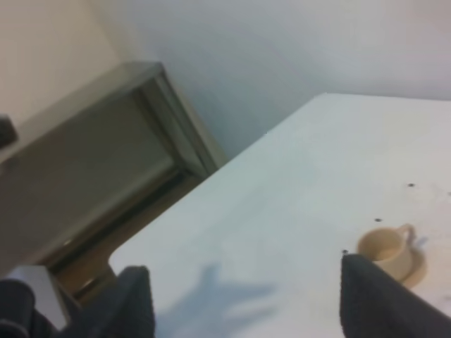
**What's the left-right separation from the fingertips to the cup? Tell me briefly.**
It's 7.5 inches to the right.

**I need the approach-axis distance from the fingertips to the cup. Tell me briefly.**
12.7 inches in the pointing direction.

